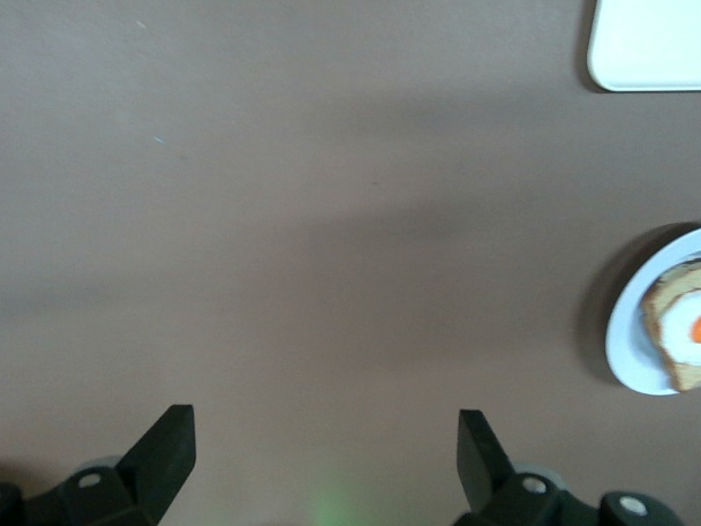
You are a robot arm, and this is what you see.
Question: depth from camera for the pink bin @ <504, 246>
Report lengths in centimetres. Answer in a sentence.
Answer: No pink bin in view, so I can't say.

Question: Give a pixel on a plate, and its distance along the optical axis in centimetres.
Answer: <624, 342>, 50.7 cm

